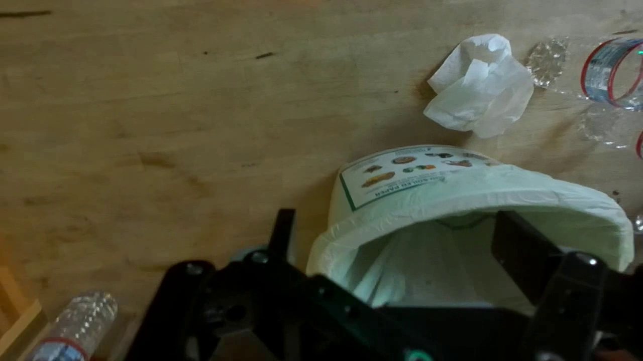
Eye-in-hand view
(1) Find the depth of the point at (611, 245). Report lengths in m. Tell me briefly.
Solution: Relative to the camera, the point at (611, 245) sits at a depth of 0.319 meters.
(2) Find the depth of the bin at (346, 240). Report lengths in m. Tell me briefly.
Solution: Relative to the camera, the bin at (346, 240) sits at a depth of 0.297 meters.
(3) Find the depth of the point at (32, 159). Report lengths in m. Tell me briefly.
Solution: Relative to the camera, the point at (32, 159) sits at a depth of 0.449 meters.
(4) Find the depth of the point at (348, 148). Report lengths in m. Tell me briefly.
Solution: Relative to the camera, the point at (348, 148) sits at a depth of 0.477 meters.
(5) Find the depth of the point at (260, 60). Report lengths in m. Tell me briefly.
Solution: Relative to the camera, the point at (260, 60) sits at a depth of 0.424 meters.
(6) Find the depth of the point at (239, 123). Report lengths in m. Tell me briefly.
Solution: Relative to the camera, the point at (239, 123) sits at a depth of 0.452 meters.
